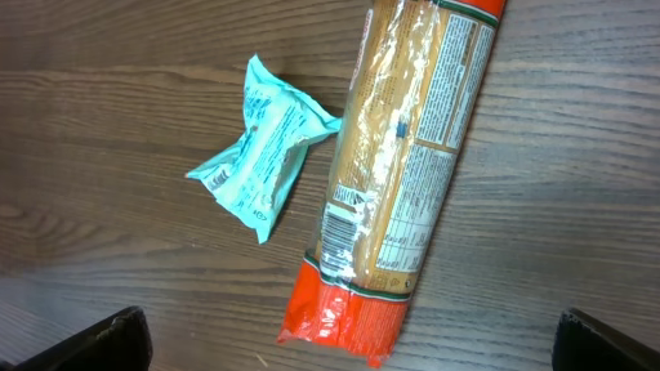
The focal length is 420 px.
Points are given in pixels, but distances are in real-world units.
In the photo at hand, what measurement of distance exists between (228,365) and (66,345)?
1.090ft

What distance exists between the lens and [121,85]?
422mm

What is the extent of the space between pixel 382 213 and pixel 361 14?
0.491 ft

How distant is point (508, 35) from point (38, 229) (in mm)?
532

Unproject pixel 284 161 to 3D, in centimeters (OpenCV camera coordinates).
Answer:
(-3.3, -1.7, 30.7)

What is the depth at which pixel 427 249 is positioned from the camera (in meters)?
0.277

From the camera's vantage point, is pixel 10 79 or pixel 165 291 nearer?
pixel 165 291

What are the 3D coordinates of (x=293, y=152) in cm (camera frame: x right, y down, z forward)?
(-2.6, -2.4, 30.8)

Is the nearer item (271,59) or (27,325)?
(271,59)

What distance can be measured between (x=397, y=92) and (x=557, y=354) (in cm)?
17.9

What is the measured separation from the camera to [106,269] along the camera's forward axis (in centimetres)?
44.6

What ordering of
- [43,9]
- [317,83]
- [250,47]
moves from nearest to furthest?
[317,83] → [250,47] → [43,9]

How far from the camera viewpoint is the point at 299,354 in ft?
1.122

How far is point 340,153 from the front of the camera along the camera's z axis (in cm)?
26.9

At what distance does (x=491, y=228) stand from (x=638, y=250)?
0.269ft

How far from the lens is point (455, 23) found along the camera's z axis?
23.2cm

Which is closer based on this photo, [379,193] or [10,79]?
[379,193]

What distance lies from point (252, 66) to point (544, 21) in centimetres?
19.5

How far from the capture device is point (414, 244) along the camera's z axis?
264mm

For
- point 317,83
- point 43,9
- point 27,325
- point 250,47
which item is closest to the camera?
point 317,83

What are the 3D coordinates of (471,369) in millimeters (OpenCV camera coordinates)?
(96, 125, 280)

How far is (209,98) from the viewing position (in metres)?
0.371

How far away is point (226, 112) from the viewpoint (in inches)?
14.31
